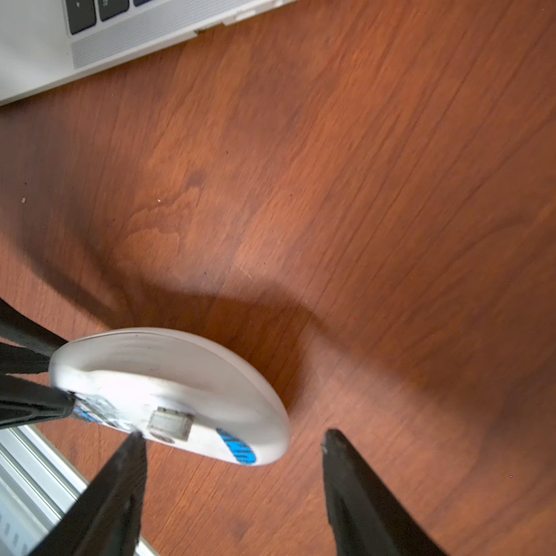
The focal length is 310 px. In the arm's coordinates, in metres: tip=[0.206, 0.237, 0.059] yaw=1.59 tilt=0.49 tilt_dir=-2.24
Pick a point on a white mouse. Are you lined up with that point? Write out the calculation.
White mouse: pixel (154, 366)
Where the gripper would land: (270, 402)
Error right in the picture ≈ -0.042 m
Error up in the picture ≈ 0.013 m
Picture right, in the arm's axes = (cos(yaw), sin(yaw)) = (cos(1.59), sin(1.59)) = (-0.019, 1.000)
Picture up, in the arm's axes = (-sin(yaw), cos(yaw)) = (-1.000, -0.019)
Move = error right × picture right + error up × picture up = -0.042 × (-0.019, 1.000) + 0.013 × (-1.000, -0.019) = (-0.012, -0.042) m
Target = tip + move = (0.206, 0.237) + (-0.012, -0.042) = (0.194, 0.195) m
Distance to move = √((-0.012)² + (-0.042)²) = 0.044 m
Lined up (within 0.02 m)? 0.044 ≥ 0.02, so no
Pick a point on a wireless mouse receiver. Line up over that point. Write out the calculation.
Wireless mouse receiver: pixel (169, 424)
Where the gripper would land: (270, 402)
Error right in the picture ≈ -0.034 m
Error up in the picture ≈ -0.007 m
Picture right, in the arm's axes = (cos(yaw), sin(yaw)) = (cos(1.59), sin(1.59)) = (-0.019, 1.000)
Picture up, in the arm's axes = (-sin(yaw), cos(yaw)) = (-1.000, -0.019)
Move = error right × picture right + error up × picture up = -0.034 × (-0.019, 1.000) + (-0.007) × (-1.000, -0.019) = (0.008, -0.034) m
Target = tip + move = (0.206, 0.237) + (0.008, -0.034) = (0.214, 0.203) m
Distance to move = √(0.008² + (-0.034)²) = 0.035 m
Lined up to begin with (within 0.02 m)? 0.035 ≥ 0.02, so no
